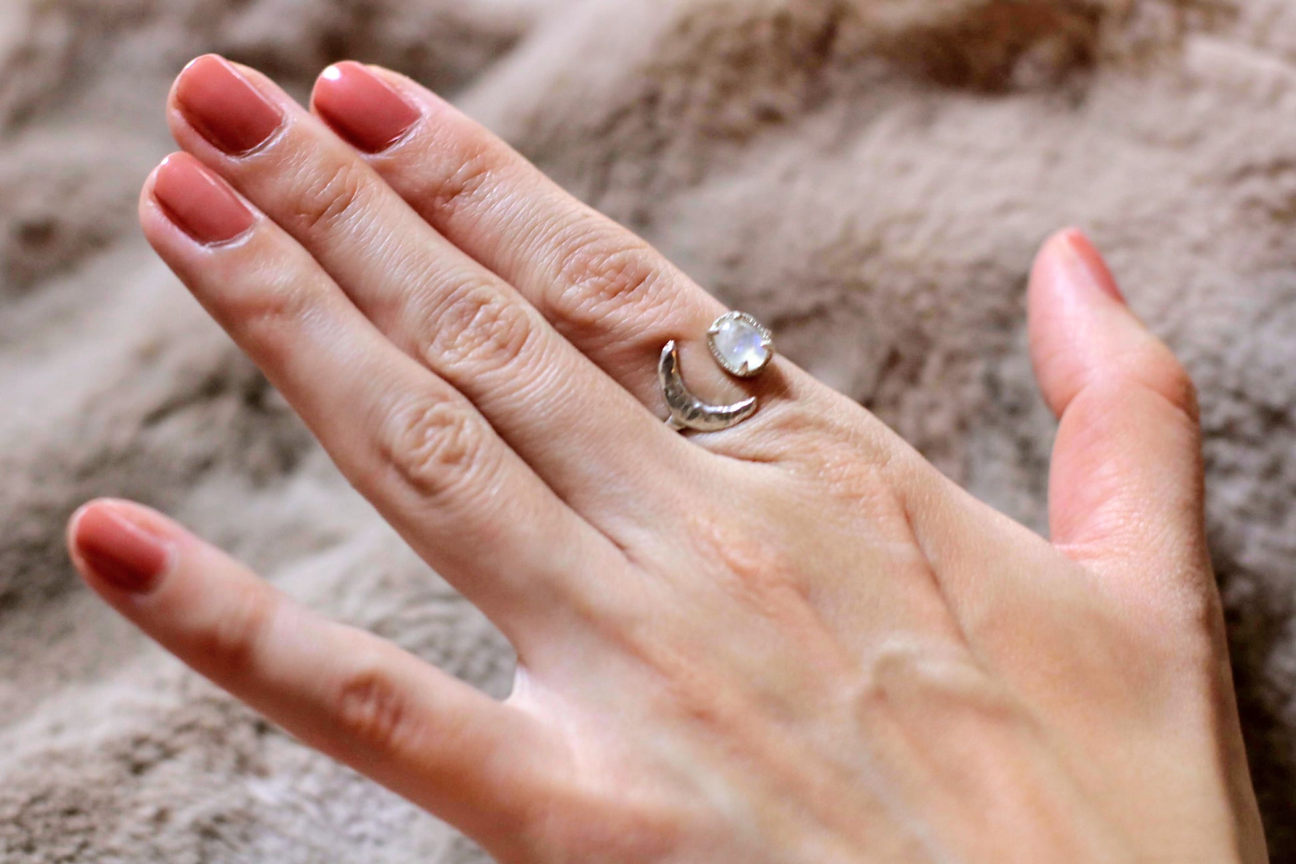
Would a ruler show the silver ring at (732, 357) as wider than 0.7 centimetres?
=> yes
